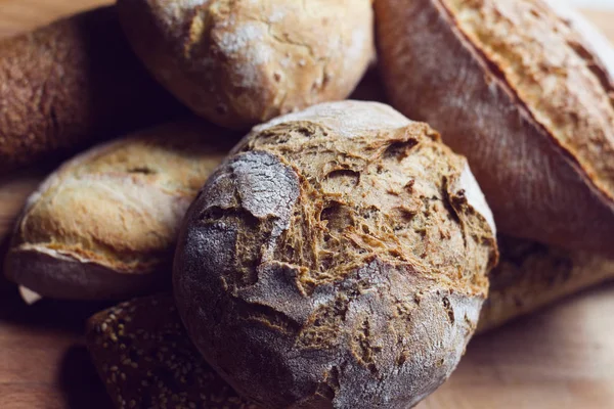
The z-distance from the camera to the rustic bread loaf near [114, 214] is 0.433 metres.
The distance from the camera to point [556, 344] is 0.513 metres.
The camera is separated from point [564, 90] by 0.456 metres.
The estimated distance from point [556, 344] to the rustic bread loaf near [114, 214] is 0.247 metres.
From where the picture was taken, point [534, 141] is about 0.452 metres away.
